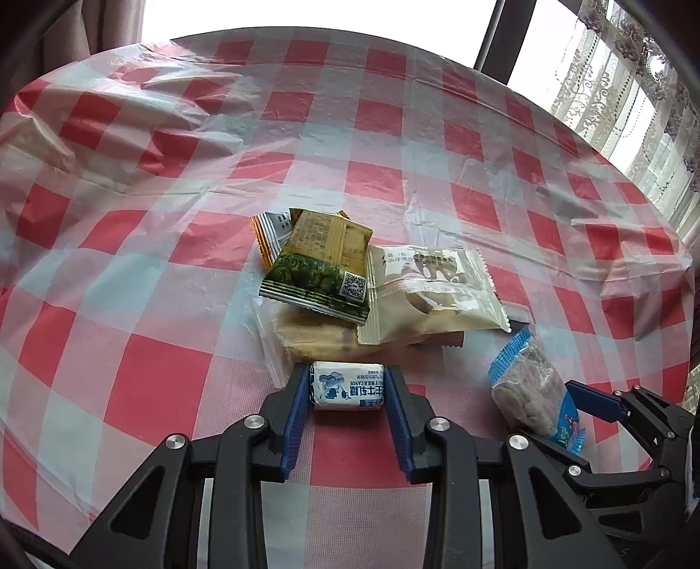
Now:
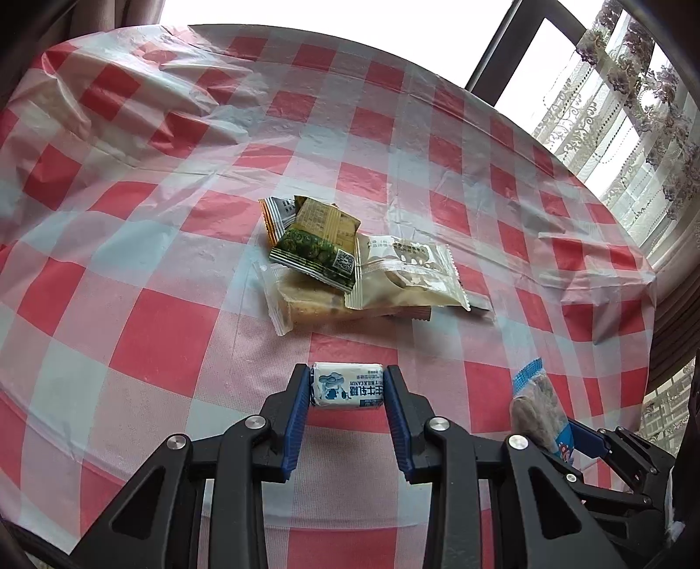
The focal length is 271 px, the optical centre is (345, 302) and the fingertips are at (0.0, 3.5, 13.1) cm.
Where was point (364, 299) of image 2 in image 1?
[382, 331]
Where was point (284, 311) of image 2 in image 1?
[282, 358]
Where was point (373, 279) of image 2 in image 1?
[392, 304]
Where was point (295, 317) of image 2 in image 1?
[298, 360]
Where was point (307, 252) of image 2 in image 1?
[306, 281]
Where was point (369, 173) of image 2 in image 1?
[381, 171]
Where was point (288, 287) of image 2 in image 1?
[286, 327]
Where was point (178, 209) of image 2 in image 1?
[166, 238]
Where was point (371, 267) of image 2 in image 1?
[388, 288]
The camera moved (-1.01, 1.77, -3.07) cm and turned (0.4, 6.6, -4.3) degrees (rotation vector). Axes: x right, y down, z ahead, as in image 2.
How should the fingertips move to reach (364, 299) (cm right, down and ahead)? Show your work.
Match in image 1: (382, 331)
Lens distortion: small
With the camera's turn undone = (382, 331) rotated by (-0.4, -6.6, 4.3) degrees = (348, 334)
Disparity in y = 334 - 299 = 35 px
Pixels from centre = 334 - 302 = 32 px
Depth = (focal length * move down - pixels from centre * move ahead) / disparity = (271 * 1.77 - 32 * (-3.07)) / 35 = (479.67 - (-98.24)) / 35 = 577.91 / 35 = 16.5 cm
Right of the camera = (x - centre x) * depth / focal length = (364 - 345) * 16.5 / 271 = 1.2 cm
Down from the camera = (y - centre y) * depth / focal length = (299 - 302) * 16.5 / 271 = -0.2 cm
Offset = (right, down, depth) - fingertips = (1.2, -0.2, 16.5) - (0.0, 3.5, 13.1) = (1.2, -3.7, 3.4) cm
Between the fingers? no
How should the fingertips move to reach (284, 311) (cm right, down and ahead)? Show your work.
Match in image 1: (282, 358)
Lens distortion: small
With the camera's turn undone = (282, 358) rotated by (-0.4, -6.6, 4.3) degrees = (244, 356)
Disparity in y = 356 - 311 = 45 px
Pixels from centre = 356 - 302 = 54 px
Depth = (focal length * move down - pixels from centre * move ahead) / disparity = (271 * 1.77 - 54 * (-3.07)) / 45 = (479.67 - (-165.78)) / 45 = 645.45 / 45 = 14.3 cm
Right of the camera = (x - centre x) * depth / focal length = (284 - 345) * 14.3 / 271 = -3.2 cm
Down from the camera = (y - centre y) * depth / focal length = (311 - 302) * 14.3 / 271 = 0.5 cm
Offset = (right, down, depth) - fingertips = (-3.2, 0.5, 14.3) - (0.0, 3.5, 13.1) = (-3.2, -3.0, 1.2) cm
Between the fingers? no
